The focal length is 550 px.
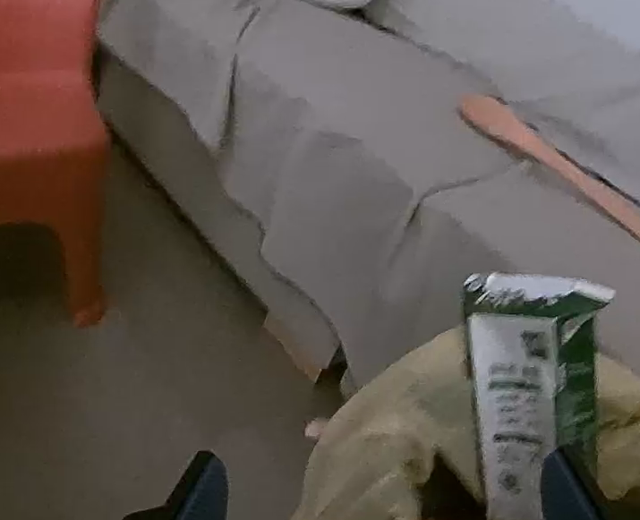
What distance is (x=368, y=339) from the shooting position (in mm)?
738

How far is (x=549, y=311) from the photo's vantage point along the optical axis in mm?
231

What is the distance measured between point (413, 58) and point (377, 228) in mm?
554

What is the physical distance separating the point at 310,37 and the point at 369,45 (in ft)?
0.467

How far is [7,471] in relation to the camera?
0.604 metres

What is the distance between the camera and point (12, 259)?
0.902 metres

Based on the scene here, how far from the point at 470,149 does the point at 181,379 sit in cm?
56.2

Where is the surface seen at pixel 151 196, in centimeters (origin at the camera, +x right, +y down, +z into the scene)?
(-37.5, -14.6, 118.2)

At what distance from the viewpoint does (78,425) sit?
27.51 inches

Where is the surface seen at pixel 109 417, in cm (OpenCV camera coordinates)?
(-30.7, 21.7, 72.7)

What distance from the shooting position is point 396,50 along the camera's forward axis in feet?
3.567

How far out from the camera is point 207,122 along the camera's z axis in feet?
2.908

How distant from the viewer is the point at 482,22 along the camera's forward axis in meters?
1.183

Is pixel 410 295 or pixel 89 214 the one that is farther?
pixel 89 214

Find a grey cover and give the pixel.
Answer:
[388,112]

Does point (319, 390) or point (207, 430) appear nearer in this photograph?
point (207, 430)

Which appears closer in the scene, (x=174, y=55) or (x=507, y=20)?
(x=174, y=55)

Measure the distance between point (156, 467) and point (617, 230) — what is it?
744mm
